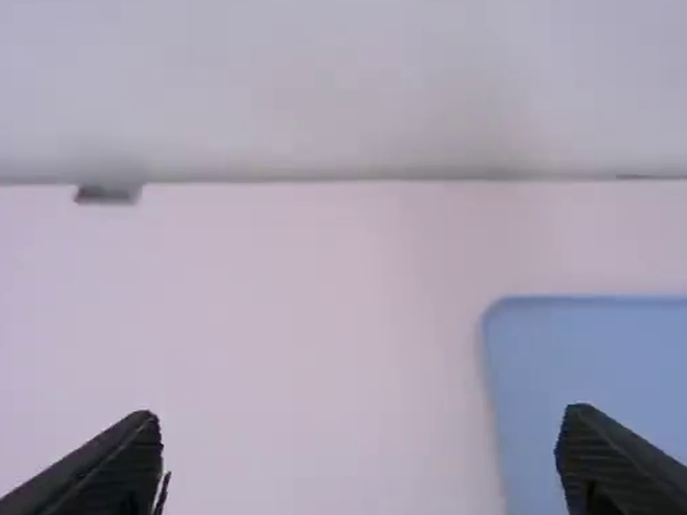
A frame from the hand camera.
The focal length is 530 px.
Seen from the camera, the blue tray located at (613, 367) lies at a depth of 418 millimeters.
In this photo, of pixel (20, 132) and pixel (320, 492), the more distant one is pixel (20, 132).
Pixel (109, 390) has a depth from the camera of 416 millimeters.
Along the camera's viewing axis, pixel (317, 366) is 428 millimeters out.
Taking depth into account, pixel (20, 132) and the blue tray located at (613, 367) are 601 millimeters apart.
